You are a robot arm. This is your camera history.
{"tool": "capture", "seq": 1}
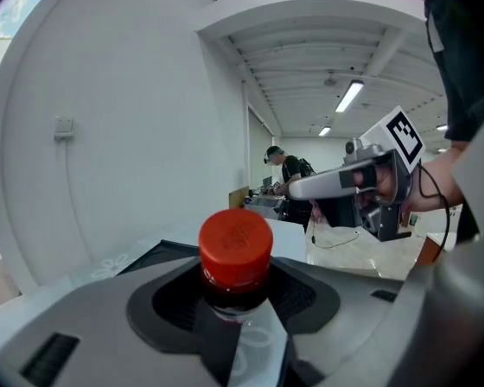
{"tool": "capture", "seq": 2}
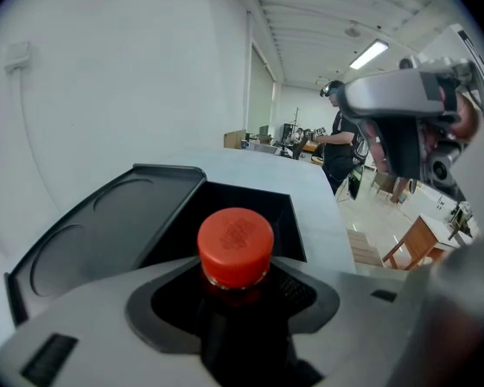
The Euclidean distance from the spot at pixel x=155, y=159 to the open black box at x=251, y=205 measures 0.66 m.
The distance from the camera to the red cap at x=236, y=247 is 0.07 m.
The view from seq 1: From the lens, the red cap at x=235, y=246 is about 0.07 m away.
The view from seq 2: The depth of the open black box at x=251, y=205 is 0.19 m.
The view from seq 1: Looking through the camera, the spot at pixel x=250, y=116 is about 2.89 m away.
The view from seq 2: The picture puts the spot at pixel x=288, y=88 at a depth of 3.83 m.
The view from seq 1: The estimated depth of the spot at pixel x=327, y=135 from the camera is 4.55 m.
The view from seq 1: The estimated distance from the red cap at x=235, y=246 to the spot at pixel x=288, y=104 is 4.14 m.
